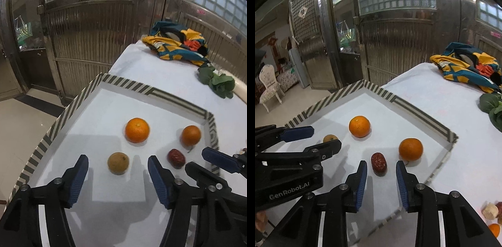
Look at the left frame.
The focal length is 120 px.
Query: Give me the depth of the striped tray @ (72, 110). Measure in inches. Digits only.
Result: 6.4
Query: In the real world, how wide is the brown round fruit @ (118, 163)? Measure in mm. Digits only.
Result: 25
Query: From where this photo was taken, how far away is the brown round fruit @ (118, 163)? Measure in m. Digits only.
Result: 0.131
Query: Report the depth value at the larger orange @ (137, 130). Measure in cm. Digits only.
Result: 15.2
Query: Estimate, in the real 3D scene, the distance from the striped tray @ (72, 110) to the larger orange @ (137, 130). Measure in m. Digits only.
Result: 0.095
